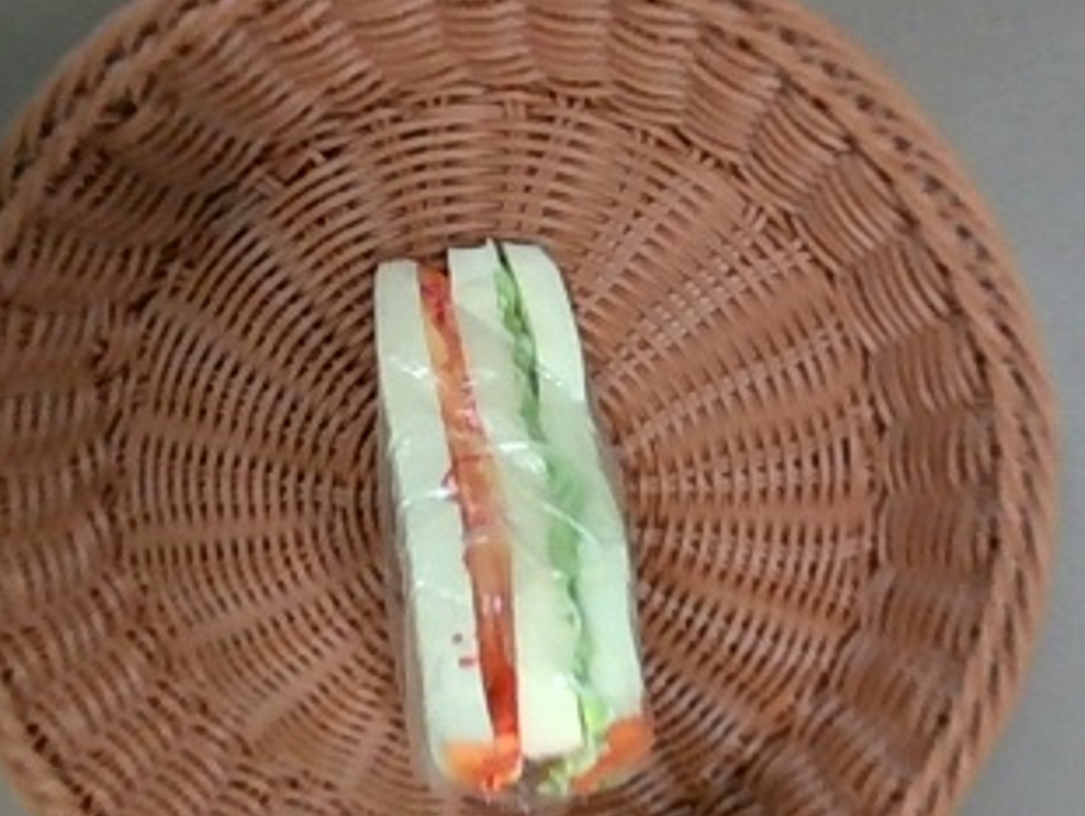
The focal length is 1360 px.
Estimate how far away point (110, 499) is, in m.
0.393
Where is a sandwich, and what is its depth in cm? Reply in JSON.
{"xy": [505, 530], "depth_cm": 29.8}
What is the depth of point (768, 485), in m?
0.374
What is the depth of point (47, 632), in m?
0.372
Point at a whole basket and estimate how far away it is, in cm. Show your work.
Pixel: (166, 225)
Endpoints: (1, 151), (959, 790)
Apparent size = √((959 - 1)² + (790 - 151)²) = 1152 px
Real size ≈ 28.8 cm
Distance = focal length × real size / apparent size = 1360 × 28.8 / 1152 = 34.0 cm
